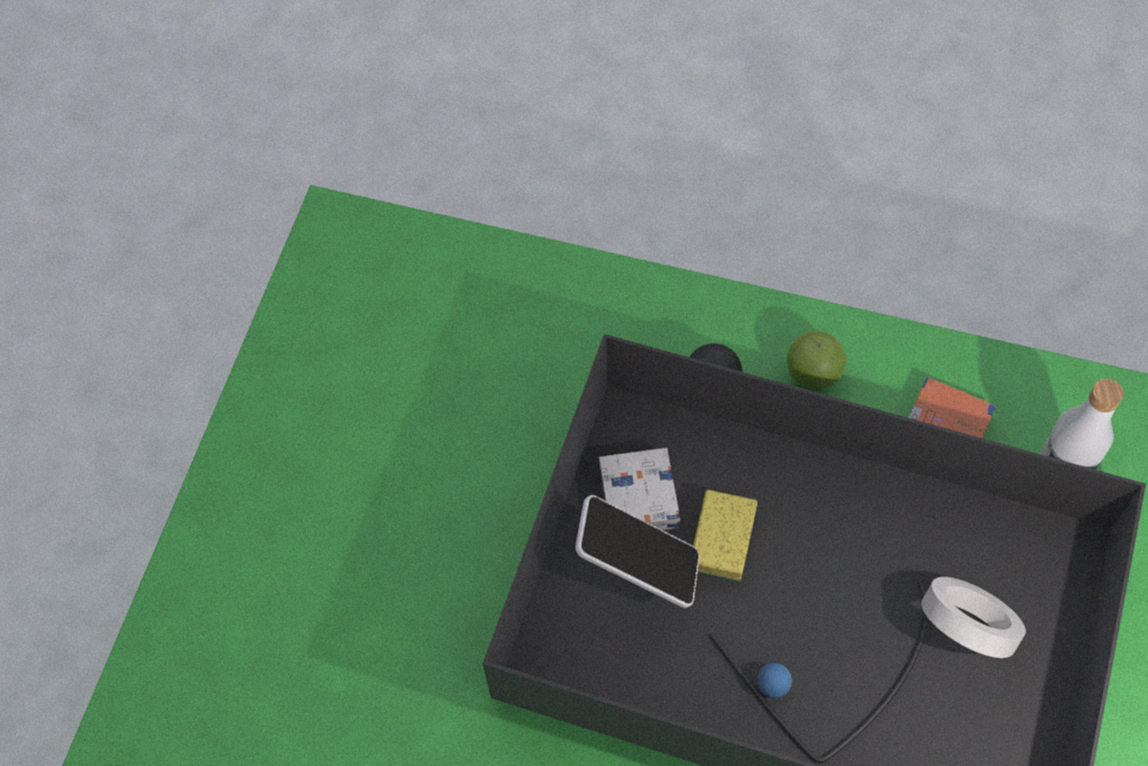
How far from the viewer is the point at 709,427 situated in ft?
6.154

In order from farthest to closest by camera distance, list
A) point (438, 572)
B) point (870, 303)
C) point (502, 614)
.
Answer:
1. point (870, 303)
2. point (438, 572)
3. point (502, 614)

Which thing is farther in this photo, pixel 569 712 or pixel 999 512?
pixel 999 512

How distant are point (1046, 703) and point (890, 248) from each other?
3.717 feet

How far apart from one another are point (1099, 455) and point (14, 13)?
2.171m

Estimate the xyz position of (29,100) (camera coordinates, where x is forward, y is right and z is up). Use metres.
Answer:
(2.886, -0.972, 0.505)

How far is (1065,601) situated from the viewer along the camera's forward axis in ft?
5.799

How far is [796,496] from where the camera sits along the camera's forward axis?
1833mm

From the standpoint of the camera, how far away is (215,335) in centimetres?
265.3

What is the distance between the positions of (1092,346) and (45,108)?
184.7 cm

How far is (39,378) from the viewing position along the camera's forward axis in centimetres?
262.4

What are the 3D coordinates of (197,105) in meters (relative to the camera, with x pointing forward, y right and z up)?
(2.871, -0.668, 0.493)

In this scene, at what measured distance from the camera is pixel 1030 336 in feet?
8.577

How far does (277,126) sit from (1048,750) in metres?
1.752

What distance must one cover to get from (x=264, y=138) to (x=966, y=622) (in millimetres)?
1651

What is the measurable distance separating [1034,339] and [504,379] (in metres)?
1.083

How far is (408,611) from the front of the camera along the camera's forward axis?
178.4 centimetres

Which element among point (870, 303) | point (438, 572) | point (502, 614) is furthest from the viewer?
point (870, 303)

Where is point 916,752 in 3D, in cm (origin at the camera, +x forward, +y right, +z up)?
(169.5, 35.9, -38.7)

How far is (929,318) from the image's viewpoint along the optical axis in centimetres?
263.4

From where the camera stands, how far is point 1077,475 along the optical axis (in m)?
1.728

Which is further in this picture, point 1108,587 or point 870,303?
point 870,303

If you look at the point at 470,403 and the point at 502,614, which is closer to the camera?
the point at 502,614
